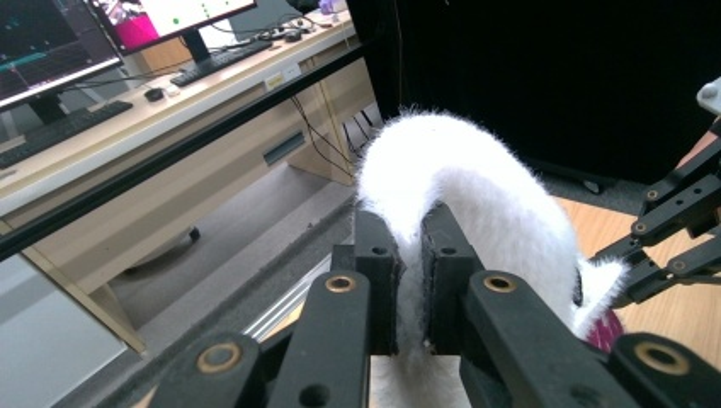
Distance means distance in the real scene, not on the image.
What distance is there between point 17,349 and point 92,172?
57.2cm

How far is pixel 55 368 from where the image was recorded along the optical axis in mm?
1180

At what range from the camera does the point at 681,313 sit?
420 mm

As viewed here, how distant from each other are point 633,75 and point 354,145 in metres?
1.277

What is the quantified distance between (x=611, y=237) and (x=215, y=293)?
4.675 feet

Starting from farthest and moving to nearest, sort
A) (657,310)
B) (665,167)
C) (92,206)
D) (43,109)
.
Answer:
(43,109) > (665,167) > (92,206) > (657,310)

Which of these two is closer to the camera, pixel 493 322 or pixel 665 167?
pixel 493 322

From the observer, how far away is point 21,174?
102.8 centimetres

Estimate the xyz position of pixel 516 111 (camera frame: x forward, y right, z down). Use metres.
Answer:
(1.445, 0.609, -0.365)

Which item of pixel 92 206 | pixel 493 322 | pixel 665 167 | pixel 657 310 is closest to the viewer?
pixel 493 322

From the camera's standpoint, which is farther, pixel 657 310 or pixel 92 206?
pixel 92 206

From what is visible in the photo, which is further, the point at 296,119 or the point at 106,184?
the point at 296,119

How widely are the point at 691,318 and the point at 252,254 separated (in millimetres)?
1523

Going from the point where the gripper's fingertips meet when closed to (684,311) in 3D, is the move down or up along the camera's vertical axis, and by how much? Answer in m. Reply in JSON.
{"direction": "down", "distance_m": 0.117}

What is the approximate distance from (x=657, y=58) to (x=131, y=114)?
1619mm

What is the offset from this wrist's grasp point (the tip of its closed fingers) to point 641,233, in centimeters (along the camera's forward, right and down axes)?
(10.2, 15.6, 1.0)

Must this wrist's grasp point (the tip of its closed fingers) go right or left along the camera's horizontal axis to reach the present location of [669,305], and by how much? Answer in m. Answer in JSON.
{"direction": "right", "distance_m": 0.353}

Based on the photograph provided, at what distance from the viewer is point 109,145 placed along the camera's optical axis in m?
1.095

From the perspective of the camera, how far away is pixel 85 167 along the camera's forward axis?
1066mm

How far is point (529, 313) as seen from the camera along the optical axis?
0.061m

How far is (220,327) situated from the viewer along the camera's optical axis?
4.521ft

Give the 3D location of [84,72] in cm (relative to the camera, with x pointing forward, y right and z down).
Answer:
(131.8, -99.7, -47.6)

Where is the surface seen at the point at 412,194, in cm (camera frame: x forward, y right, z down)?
(10.1, 1.4, -0.3)

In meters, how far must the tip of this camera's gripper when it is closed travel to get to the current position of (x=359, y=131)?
2.042

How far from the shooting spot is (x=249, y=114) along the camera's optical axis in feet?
3.505

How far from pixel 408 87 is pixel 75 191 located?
116.8cm

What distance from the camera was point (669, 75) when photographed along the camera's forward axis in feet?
3.398
